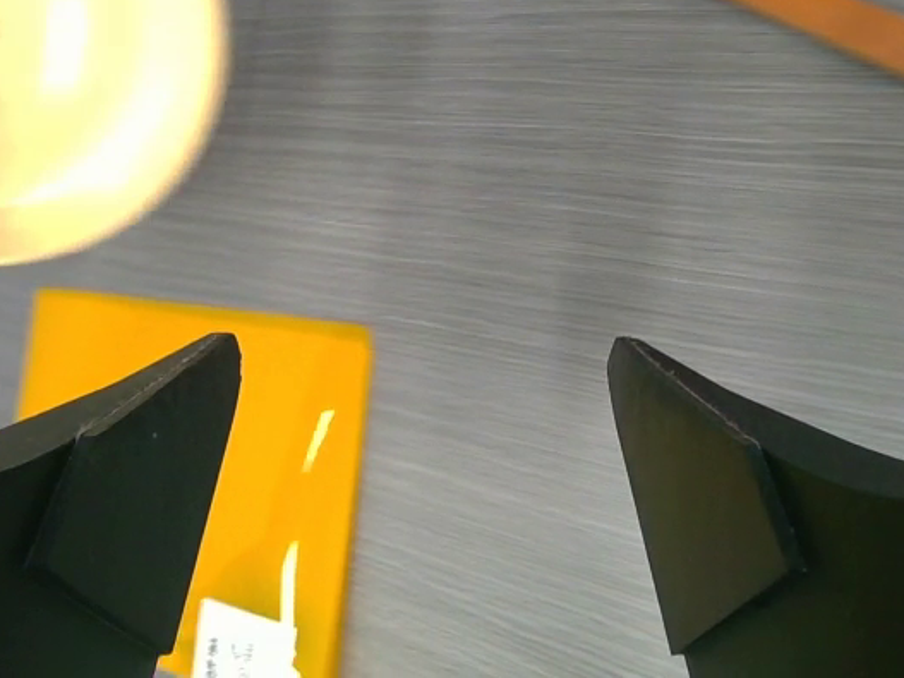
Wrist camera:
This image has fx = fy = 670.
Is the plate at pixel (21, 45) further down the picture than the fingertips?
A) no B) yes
A
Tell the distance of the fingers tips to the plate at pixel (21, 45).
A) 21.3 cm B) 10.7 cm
A
